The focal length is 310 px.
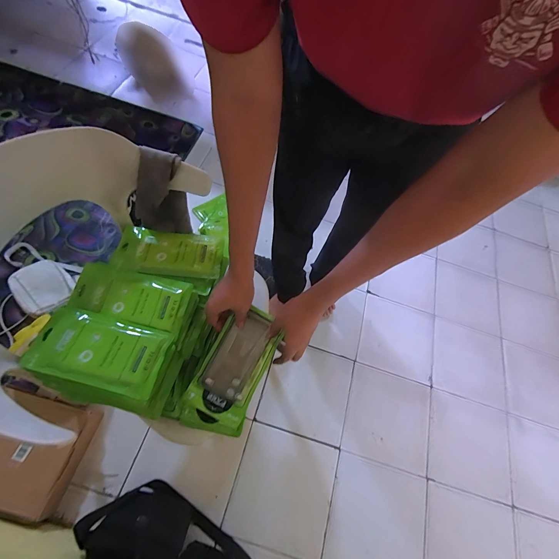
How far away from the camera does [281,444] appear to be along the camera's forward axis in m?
1.017

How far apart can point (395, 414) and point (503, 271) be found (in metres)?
0.928

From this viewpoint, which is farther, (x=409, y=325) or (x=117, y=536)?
(x=409, y=325)

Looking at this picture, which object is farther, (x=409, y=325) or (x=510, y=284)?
(x=510, y=284)

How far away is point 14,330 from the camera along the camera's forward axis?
3.244 feet

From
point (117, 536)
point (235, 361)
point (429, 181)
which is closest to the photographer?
point (429, 181)

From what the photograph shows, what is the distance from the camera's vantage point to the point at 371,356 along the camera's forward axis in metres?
1.171

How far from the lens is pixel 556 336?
131.9cm

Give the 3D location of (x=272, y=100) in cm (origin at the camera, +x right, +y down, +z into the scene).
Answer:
(-0.8, -21.3, 36.6)

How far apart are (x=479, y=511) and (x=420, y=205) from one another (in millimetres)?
1170

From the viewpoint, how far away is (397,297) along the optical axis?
4.181 ft

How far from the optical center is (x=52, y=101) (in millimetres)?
1498

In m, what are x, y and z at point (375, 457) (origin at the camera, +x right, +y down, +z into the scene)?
(0.317, 0.589, 1.020)

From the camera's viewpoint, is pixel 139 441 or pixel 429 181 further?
pixel 139 441

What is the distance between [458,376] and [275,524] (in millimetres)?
825

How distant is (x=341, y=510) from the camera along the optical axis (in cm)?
94.1

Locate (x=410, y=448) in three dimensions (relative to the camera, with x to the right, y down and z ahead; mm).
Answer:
(446, 575, 1046)

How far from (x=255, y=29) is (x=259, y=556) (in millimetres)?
1146

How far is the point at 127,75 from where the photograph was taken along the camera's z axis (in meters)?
1.666

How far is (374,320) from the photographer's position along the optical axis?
1.230 m

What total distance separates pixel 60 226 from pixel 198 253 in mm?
885

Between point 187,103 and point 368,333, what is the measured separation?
1.604 metres

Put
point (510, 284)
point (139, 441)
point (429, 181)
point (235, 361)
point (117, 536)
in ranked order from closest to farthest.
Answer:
1. point (429, 181)
2. point (235, 361)
3. point (117, 536)
4. point (139, 441)
5. point (510, 284)
